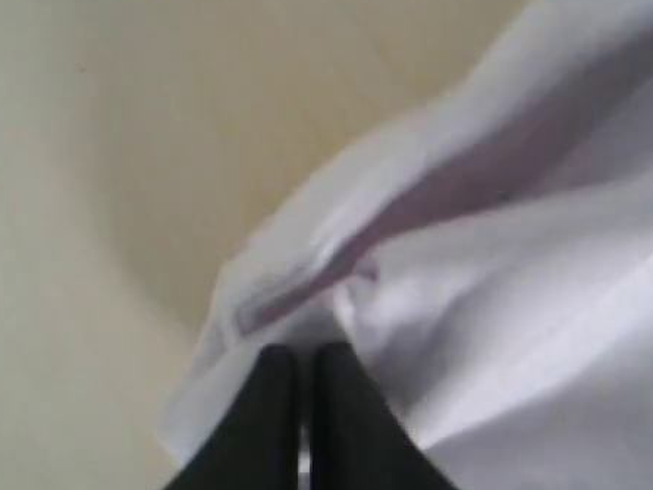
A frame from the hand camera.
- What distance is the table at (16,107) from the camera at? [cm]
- Approx. 18.8cm.
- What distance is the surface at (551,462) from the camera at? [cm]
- Approx. 14.6cm.
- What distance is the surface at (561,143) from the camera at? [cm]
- Approx. 14.3cm.
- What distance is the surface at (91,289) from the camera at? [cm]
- Approx. 18.5cm.
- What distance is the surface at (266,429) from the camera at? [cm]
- Approx. 9.0cm.
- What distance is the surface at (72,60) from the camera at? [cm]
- Approx. 18.3cm.
